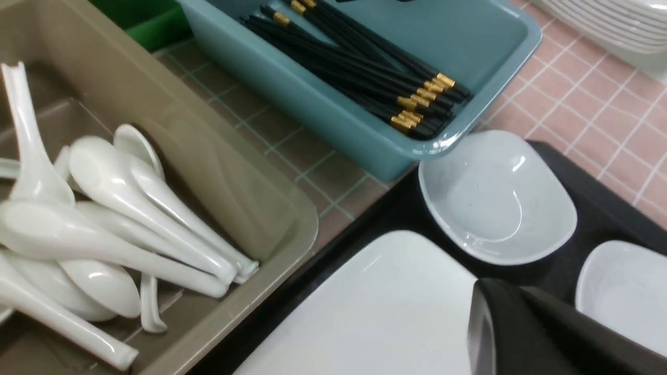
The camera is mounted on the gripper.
Question: Is it the point at (297, 233) or the point at (422, 240) that's closer to the camera?
A. the point at (297, 233)
B. the point at (422, 240)
Answer: A

Question: Guess how far the point at (389, 67) is from the lens.
A. 10 inches
B. 20 inches
C. 2 inches
D. 5 inches
Answer: B

Question: The point at (627, 69) and the point at (186, 128): which one is nearer to the camera?
A. the point at (627, 69)
B. the point at (186, 128)
Answer: B

Question: How far does the point at (62, 312) lie from the point of view of this shot?
A. 12 inches
B. 18 inches
Answer: A

Question: How far into the scene is the point at (72, 297), counting from the camera?
A. 114 inches
B. 54 inches
C. 12 inches
D. 25 inches
Answer: C

